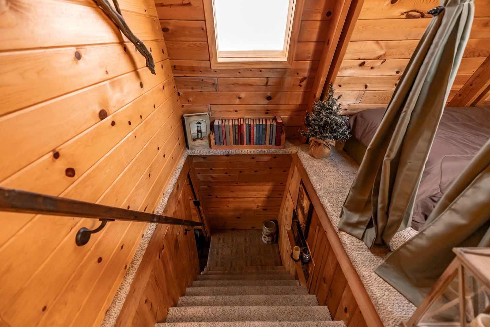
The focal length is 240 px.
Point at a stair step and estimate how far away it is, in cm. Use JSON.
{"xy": [247, 314], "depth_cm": 123.5}
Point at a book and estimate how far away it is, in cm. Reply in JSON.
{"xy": [197, 130], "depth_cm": 168.4}
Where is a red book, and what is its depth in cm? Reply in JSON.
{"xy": [279, 130], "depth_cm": 168.0}
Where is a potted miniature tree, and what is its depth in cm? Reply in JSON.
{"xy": [325, 125], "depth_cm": 145.7}
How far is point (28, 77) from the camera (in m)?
0.632
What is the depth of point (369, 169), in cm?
99.9
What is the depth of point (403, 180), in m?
0.887
